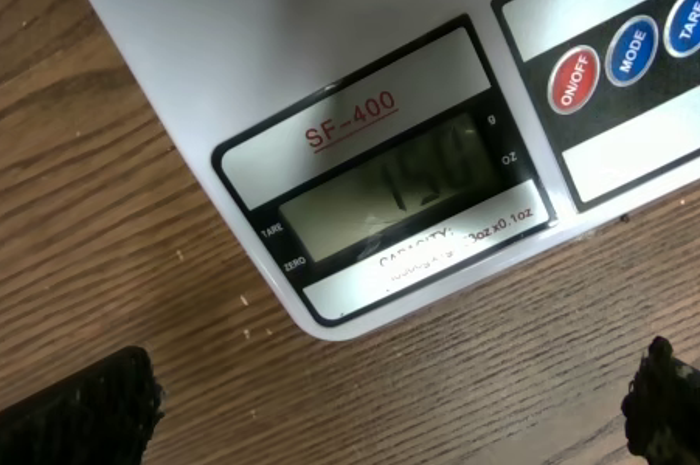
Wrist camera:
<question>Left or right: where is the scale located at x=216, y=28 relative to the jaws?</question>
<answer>left</answer>
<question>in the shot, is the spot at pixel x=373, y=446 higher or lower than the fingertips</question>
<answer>lower</answer>
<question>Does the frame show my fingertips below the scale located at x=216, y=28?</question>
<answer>yes</answer>
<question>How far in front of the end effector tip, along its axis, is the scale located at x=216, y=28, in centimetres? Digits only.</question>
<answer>4.5</answer>
